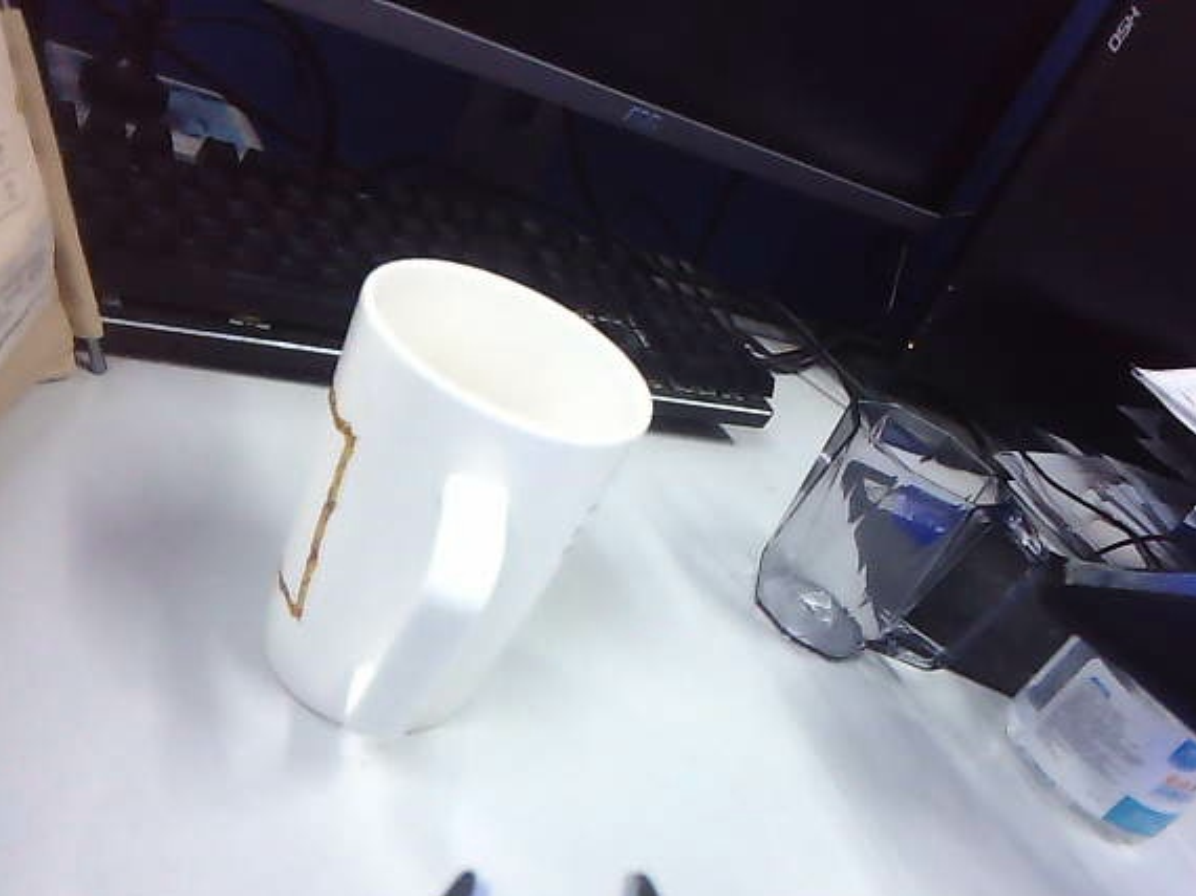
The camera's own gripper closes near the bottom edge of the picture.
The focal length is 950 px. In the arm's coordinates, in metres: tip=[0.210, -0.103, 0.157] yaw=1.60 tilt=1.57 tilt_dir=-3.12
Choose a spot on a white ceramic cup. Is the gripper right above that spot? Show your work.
White ceramic cup: pixel (452, 494)
Going straight down, the gripper lands: below the image
Gap right in the image ≈ -0.024 m
Gap up in the image ≈ 0.136 m
Image right, in the arm's axes = (cos(yaw), sin(yaw)) = (cos(1.60), sin(1.60)) = (-0.029, 1.000)
Image up, in the arm's axes = (-sin(yaw), cos(yaw)) = (-1.000, -0.029)
Move = gap right * image right + gap up * image up = -0.024 * (-0.029, 1.000) + 0.136 * (-1.000, -0.029) = (-0.135, -0.028) m
Target = tip + move = (0.210, -0.103) + (-0.135, -0.028) = (0.075, -0.131) m
Distance to move = sqrt((-0.135)^2 + (-0.028)^2) = 0.138 m
Lined up (within 0.02 m)? 0.138 >= 0.02, so no
